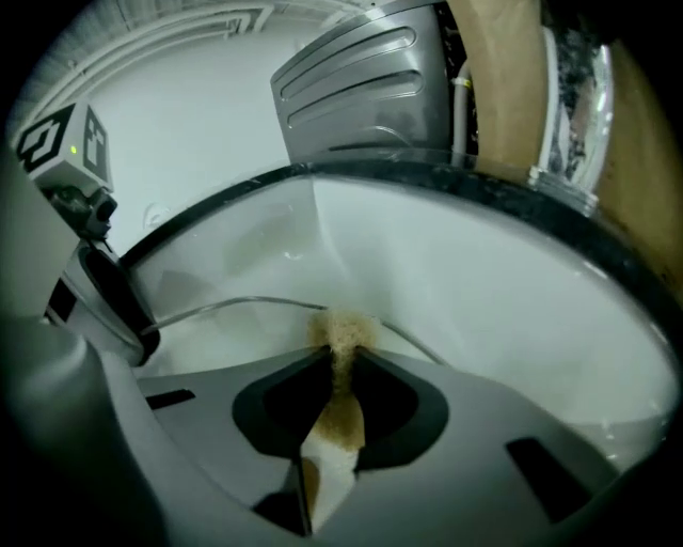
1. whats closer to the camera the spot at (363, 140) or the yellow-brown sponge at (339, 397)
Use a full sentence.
Looking at the spot at (363, 140) and the yellow-brown sponge at (339, 397), the camera sits closer to the yellow-brown sponge at (339, 397).
